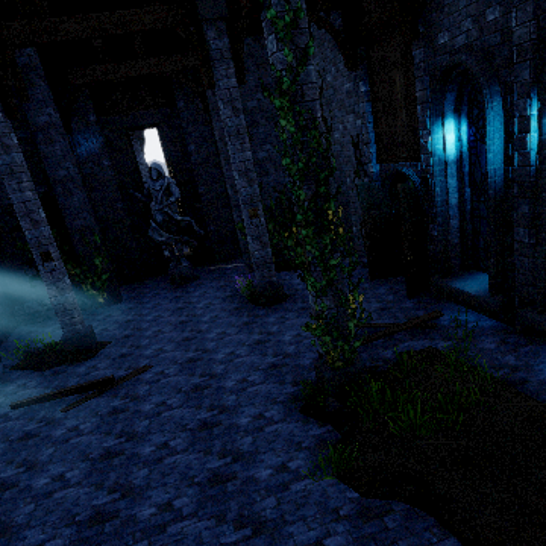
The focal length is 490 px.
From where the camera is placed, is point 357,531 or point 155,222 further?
point 155,222

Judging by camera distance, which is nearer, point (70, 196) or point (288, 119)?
point (288, 119)

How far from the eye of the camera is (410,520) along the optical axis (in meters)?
4.63

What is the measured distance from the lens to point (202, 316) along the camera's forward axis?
1348cm

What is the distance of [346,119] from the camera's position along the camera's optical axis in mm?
14581

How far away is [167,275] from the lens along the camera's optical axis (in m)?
20.0

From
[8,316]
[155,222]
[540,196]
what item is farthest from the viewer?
[155,222]

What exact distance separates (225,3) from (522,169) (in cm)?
759

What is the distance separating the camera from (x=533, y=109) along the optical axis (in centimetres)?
741

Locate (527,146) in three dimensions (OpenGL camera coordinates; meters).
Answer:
(3.95, 1.91, -7.62)

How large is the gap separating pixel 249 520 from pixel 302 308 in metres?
7.54

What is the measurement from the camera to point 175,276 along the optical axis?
1790 cm

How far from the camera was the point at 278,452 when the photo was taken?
6.36m

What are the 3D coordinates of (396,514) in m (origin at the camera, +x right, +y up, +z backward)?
(1.32, -2.59, -4.76)

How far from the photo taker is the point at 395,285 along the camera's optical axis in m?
12.8

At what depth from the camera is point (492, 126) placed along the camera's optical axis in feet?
26.8

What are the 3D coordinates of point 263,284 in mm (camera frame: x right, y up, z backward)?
(-225, -386, -13139)

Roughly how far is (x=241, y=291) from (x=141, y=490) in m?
8.72

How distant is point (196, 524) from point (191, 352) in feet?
18.8

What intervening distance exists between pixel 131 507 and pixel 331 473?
8.38 feet

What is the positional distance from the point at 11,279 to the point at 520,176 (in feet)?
49.1

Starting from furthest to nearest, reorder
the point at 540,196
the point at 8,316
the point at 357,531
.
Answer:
1. the point at 8,316
2. the point at 540,196
3. the point at 357,531

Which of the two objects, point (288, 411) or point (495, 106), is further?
point (495, 106)
